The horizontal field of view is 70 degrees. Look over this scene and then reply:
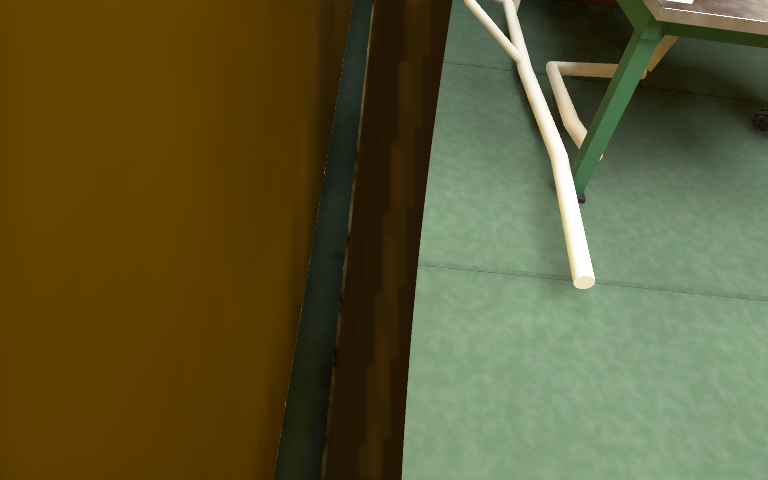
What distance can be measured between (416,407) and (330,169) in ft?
3.541

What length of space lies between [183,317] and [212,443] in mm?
235

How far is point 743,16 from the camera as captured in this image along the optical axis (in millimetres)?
1662

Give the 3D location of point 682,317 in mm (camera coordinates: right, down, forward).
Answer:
(1048, 272, 1931)

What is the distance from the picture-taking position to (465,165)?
239.1 centimetres

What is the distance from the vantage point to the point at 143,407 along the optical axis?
0.377 m

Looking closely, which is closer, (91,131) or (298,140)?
(91,131)

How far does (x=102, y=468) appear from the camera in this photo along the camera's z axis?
31.8 cm

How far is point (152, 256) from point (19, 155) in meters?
0.161

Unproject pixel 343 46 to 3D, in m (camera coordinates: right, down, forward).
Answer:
(-0.203, -0.969, 2.756)

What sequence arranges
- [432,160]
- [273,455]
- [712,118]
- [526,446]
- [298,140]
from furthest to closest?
[712,118] > [432,160] > [526,446] > [273,455] > [298,140]

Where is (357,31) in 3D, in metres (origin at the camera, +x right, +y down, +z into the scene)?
(-0.151, -1.191, 3.143)

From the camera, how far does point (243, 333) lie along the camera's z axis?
2.430 feet

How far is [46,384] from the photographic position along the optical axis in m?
0.246

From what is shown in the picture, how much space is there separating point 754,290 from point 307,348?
167.9 centimetres

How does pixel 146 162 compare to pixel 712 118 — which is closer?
pixel 146 162

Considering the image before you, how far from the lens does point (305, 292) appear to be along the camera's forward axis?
1.810 meters

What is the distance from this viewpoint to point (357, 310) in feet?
0.290

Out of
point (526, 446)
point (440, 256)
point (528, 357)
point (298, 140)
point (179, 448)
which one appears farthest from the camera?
point (440, 256)

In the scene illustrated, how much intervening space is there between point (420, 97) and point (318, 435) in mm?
1562

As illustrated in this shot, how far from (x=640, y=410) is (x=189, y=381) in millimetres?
1548

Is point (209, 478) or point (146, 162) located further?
point (209, 478)

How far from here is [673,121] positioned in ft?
9.399
